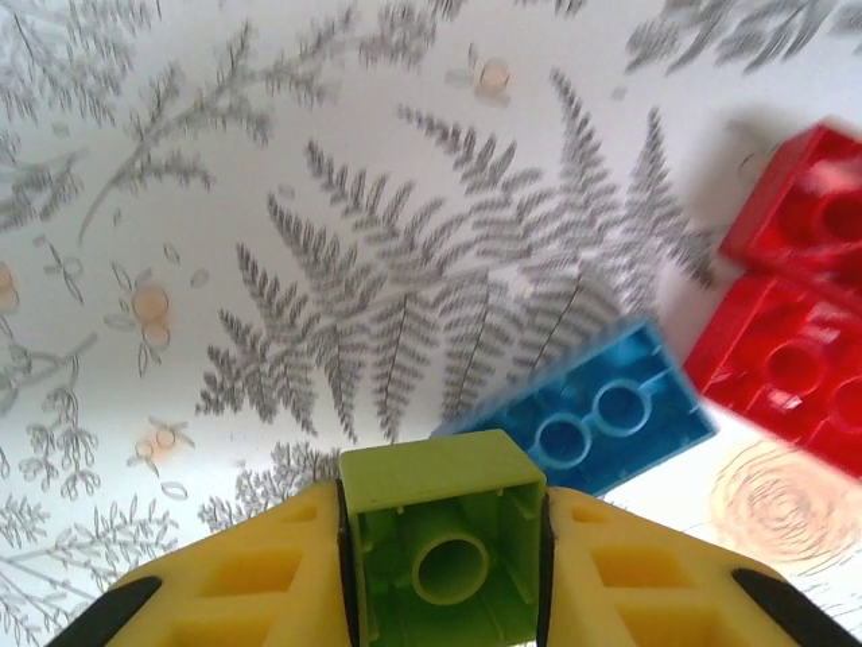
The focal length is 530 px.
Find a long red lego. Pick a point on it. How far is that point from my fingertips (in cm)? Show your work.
Where the fingertips would meet: pixel (445, 516), depth: about 9.4 cm
Long red lego: pixel (776, 356), depth: about 12.3 cm
Ahead = object depth - fingertip depth = 12.3 - 9.4 = 2.9 cm
Right of the fingertips: about 7.9 cm
Down from the fingertips: about -2.7 cm
Straight-line distance = sqrt(ahead^2 + right^2 + down^2) = sqrt(2.9^2 + 7.9^2 + (-2.7)^2) = 8.8 cm
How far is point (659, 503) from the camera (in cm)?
14.5
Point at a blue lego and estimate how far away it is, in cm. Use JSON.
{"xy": [612, 407], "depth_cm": 12.7}
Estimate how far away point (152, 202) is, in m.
0.164
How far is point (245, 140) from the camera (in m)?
0.157
